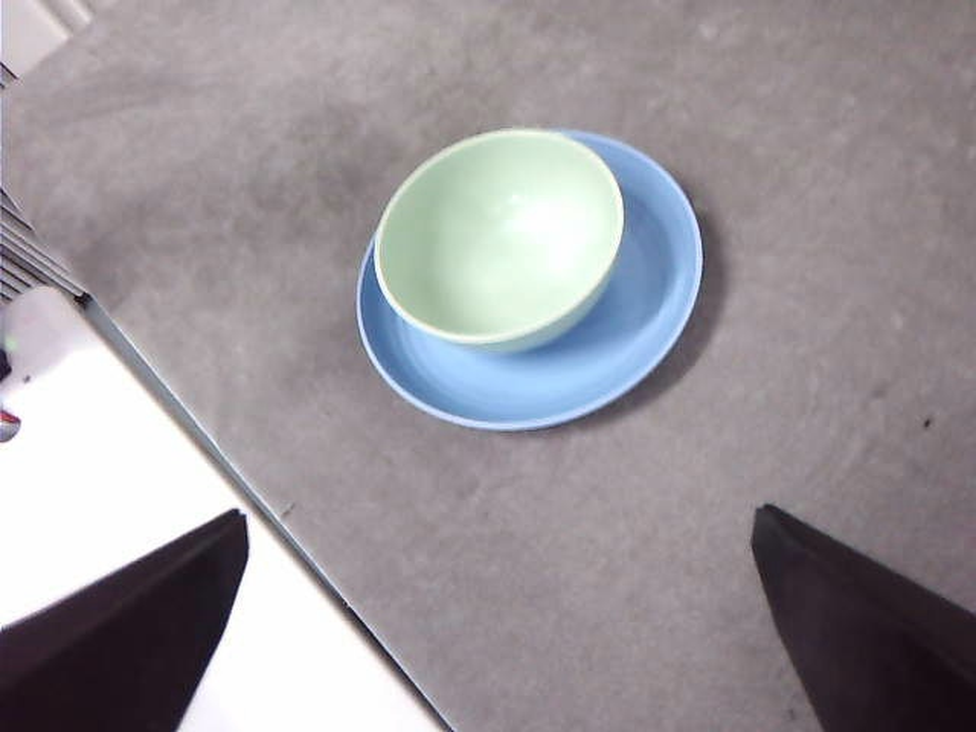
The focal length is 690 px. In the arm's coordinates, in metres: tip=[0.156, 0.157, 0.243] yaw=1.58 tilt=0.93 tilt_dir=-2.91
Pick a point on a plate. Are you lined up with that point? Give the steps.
Plate: pixel (656, 290)
Spot straight below the gripper: (636, 670)
Error right in the image ~ 0.030 m
Error up in the image ~ 0.191 m
Image right, in the arm's axes = (cos(yaw), sin(yaw)) = (cos(1.58), sin(1.58)) = (-0.009, 1.000)
Image up, in the arm's axes = (-sin(yaw), cos(yaw)) = (-1.000, -0.009)
Move = error right * image right + error up * image up = 0.030 * (-0.009, 1.000) + 0.191 * (-1.000, -0.009) = (-0.191, 0.028) m
Goal = tip + move = (0.156, 0.157) + (-0.191, 0.028) = (-0.035, 0.185) m
Distance to move = sqrt((-0.191)**2 + 0.028**2) = 0.193 m
Lined up (within 0.02 m)? 0.193 >= 0.02, so no
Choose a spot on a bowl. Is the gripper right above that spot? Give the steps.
Bowl: pixel (502, 232)
Spot straight below the gripper: (636, 670)
Error right in the image ~ -0.056 m
Error up in the image ~ 0.241 m
Image right, in the arm's axes = (cos(yaw), sin(yaw)) = (cos(1.58), sin(1.58)) = (-0.009, 1.000)
Image up, in the arm's axes = (-sin(yaw), cos(yaw)) = (-1.000, -0.009)
Move = error right * image right + error up * image up = -0.056 * (-0.009, 1.000) + 0.241 * (-1.000, -0.009) = (-0.240, -0.058) m
Goal = tip + move = (0.156, 0.157) + (-0.240, -0.058) = (-0.084, 0.099) m
Distance to move = sqrt((-0.240)**2 + (-0.058)**2) = 0.247 m
Lined up (within 0.02 m)? 0.247 >= 0.02, so no
